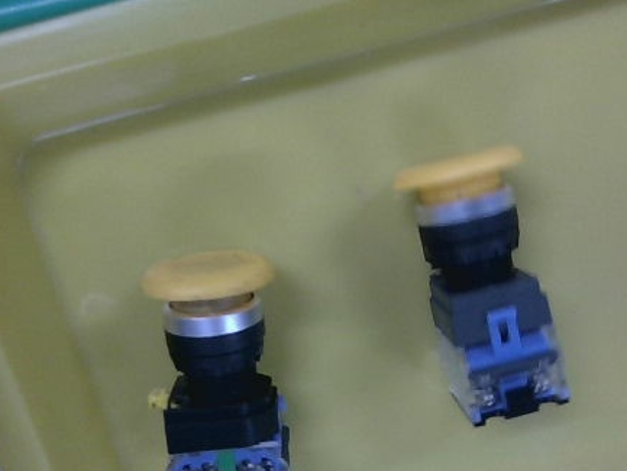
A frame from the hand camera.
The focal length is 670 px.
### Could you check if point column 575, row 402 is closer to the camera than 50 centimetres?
Yes.

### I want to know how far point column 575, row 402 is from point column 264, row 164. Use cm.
13.5 centimetres.

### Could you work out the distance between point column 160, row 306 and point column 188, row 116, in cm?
6.1 centimetres.

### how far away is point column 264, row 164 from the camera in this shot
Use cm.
21.4 centimetres.

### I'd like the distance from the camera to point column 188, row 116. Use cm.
21.1 centimetres.

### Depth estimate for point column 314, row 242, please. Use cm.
21.8 centimetres.

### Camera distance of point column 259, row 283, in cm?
19.6 centimetres.

